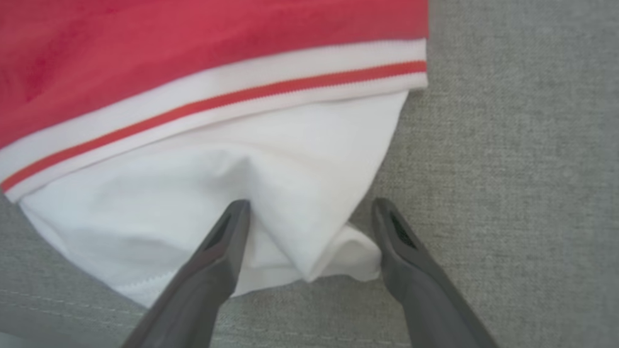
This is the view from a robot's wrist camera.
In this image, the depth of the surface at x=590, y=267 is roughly 11.3cm.
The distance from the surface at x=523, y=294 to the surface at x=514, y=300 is 0.4cm.
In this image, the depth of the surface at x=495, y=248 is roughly 11.8cm.
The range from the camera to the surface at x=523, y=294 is 11.6cm.
